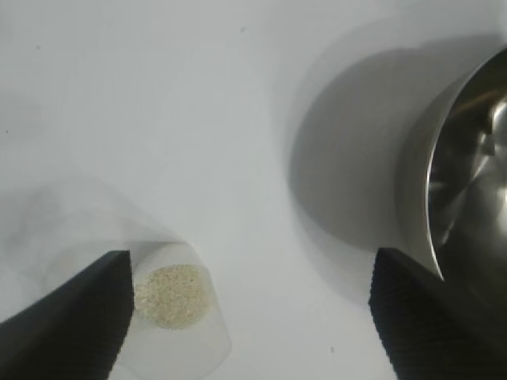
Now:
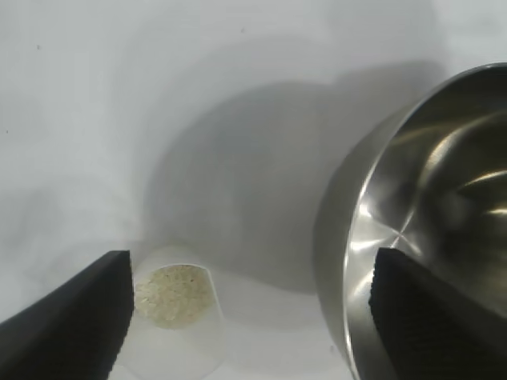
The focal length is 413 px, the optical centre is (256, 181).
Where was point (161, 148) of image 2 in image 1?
[161, 147]
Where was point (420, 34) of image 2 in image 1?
[421, 33]
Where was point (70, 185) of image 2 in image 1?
[70, 184]
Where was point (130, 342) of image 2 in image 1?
[129, 342]
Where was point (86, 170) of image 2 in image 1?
[85, 169]
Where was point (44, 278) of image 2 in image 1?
[43, 278]
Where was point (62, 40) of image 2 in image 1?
[61, 39]
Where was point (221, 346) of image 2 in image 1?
[221, 346]
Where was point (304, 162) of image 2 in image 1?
[305, 161]
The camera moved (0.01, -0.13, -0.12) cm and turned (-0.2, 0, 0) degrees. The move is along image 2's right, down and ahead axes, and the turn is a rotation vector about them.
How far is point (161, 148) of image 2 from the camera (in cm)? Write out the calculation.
Same point in image 1: (161, 147)
Lens distortion: small
Without the rotation = (161, 147) rotated by (0.2, 0, 0) degrees = (161, 146)
Parallax in y = 146 - 148 = -2 px, too small to triangulate
Estimated depth ≈ 30.9 cm
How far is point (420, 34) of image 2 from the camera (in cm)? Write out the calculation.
Same point in image 1: (421, 33)
Lens distortion: small
Without the rotation = (421, 33) rotated by (0.2, 0, 0) degrees = (421, 31)
Parallax in y = 31 - 34 = -3 px, too small to triangulate
Estimated depth ≈ 35.0 cm
